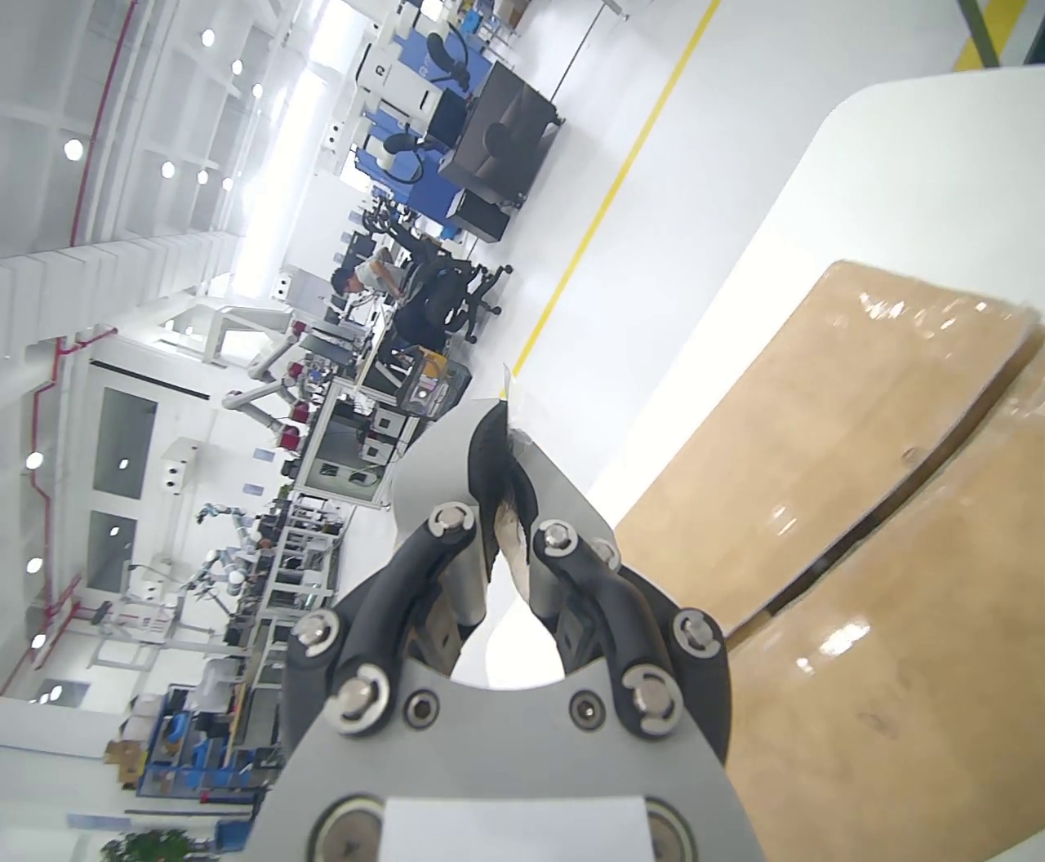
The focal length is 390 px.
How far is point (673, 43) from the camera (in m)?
2.02
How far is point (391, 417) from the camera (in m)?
3.37
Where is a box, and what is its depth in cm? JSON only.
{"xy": [857, 490], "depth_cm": 19.2}
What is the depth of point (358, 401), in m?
3.75
